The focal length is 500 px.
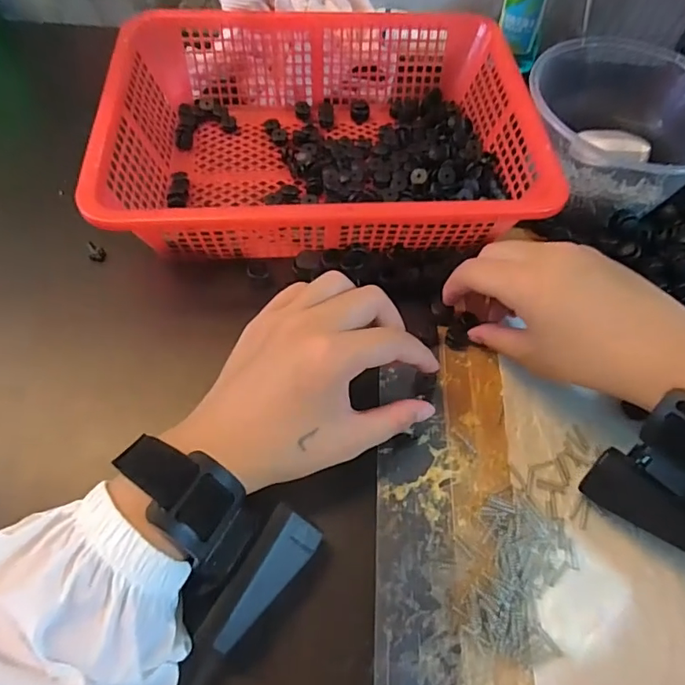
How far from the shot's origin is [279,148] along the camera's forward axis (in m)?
0.416

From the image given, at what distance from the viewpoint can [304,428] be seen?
242 millimetres

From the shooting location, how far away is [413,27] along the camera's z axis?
0.412 m

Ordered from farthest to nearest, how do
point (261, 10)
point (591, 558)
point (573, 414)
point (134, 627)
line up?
point (261, 10)
point (573, 414)
point (591, 558)
point (134, 627)

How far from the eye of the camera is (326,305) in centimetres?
26.6

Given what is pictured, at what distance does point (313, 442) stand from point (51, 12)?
0.672 m

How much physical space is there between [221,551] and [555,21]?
20.99 inches

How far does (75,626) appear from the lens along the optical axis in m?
0.198

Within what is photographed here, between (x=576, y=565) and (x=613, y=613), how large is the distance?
0.027 metres

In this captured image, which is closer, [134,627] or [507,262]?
[134,627]

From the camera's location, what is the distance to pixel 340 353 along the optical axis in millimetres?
242

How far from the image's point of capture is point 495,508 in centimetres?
27.8

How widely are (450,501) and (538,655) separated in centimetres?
8.3

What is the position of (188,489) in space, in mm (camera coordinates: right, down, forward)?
(-66, 63, 215)

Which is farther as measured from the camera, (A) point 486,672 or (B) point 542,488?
(B) point 542,488

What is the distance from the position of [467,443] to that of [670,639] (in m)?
0.137

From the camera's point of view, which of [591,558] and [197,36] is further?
[197,36]

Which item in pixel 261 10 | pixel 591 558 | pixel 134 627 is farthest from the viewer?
pixel 261 10

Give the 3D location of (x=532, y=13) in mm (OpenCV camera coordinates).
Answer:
(173, -298, 446)

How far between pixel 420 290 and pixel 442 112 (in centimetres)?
19.2

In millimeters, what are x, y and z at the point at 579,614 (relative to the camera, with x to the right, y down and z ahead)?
(123, 141, 256)

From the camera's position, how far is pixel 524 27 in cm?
45.7

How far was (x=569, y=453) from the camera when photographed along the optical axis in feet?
0.977
